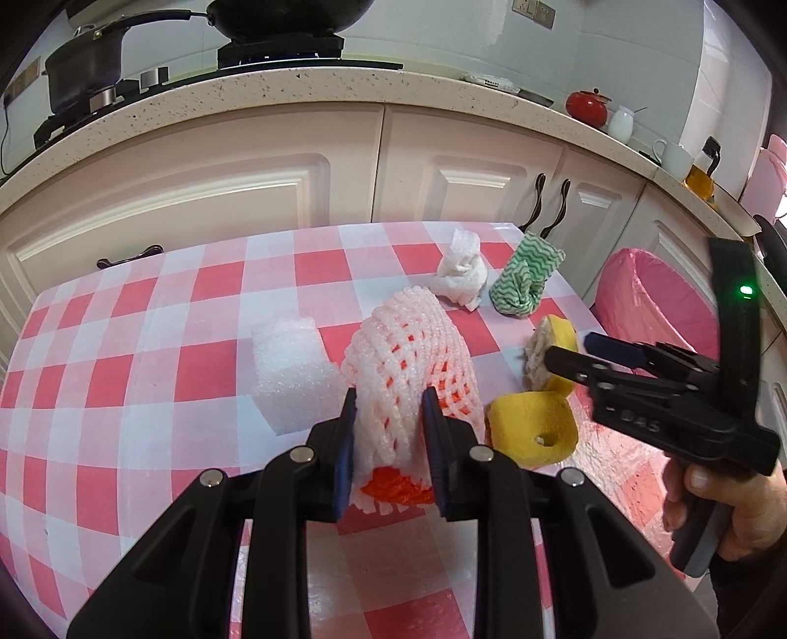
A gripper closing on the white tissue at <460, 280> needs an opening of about 4.3 cm.
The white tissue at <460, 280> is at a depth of 26.7 cm.
